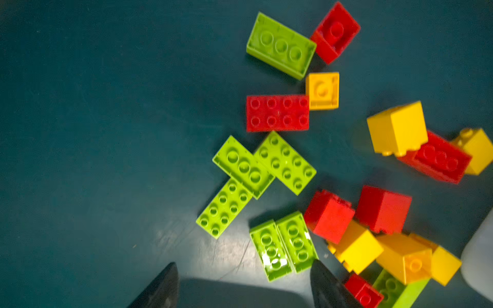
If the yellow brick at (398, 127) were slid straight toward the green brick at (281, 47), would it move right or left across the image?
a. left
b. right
a.
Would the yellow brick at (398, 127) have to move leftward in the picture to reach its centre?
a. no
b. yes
b.
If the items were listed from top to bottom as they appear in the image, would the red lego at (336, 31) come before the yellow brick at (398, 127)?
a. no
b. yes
b.
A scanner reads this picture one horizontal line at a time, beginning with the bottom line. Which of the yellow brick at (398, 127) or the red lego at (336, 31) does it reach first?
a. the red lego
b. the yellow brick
b.
